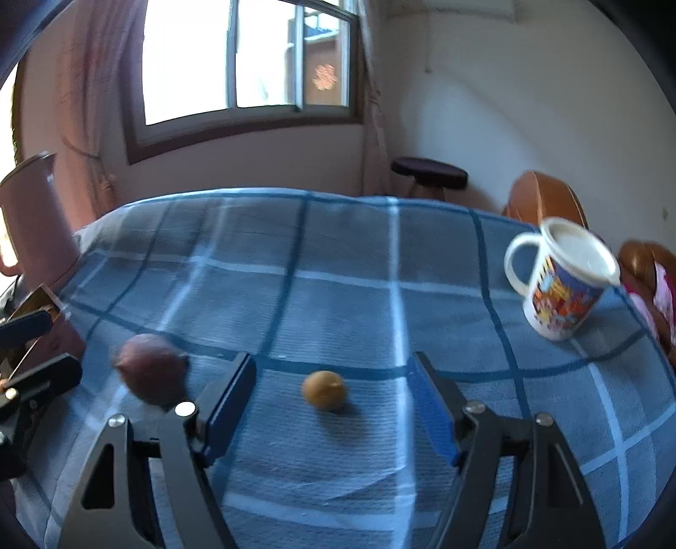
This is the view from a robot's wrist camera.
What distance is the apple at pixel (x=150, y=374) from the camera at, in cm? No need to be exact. 12
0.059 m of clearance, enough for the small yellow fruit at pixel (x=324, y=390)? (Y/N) Y
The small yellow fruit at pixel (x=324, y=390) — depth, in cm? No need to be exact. 14
